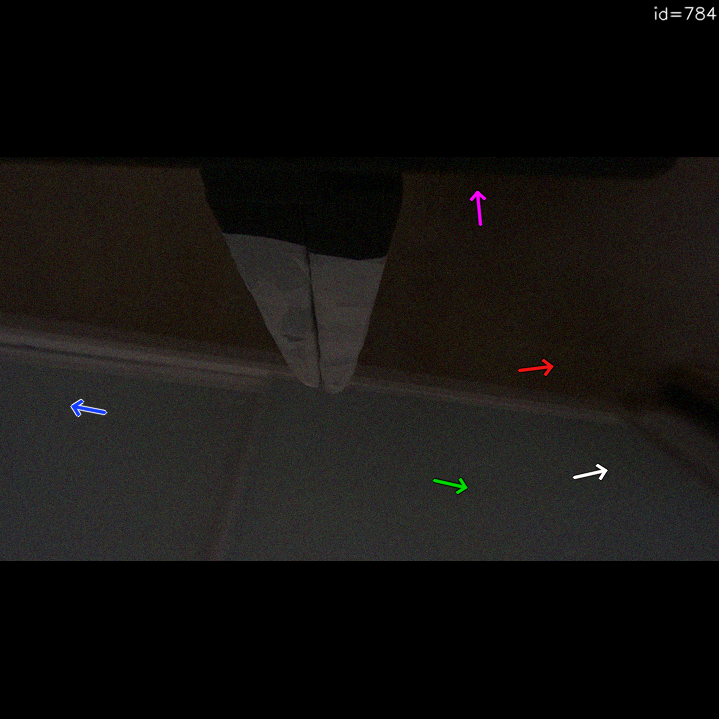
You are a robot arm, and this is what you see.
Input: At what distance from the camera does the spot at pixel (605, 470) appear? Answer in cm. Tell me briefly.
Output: The depth is 65.1 cm.
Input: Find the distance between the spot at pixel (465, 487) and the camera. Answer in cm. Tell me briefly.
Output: It's 53.6 cm away.
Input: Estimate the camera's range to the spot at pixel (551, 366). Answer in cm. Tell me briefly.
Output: About 88.8 cm.
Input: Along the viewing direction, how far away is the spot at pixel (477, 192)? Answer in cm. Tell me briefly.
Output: About 70.9 cm from the camera.
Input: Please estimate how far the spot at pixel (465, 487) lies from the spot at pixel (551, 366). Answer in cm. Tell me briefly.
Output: 50.6 cm or so.
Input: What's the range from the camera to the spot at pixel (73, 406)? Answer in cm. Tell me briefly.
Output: About 52.5 cm.
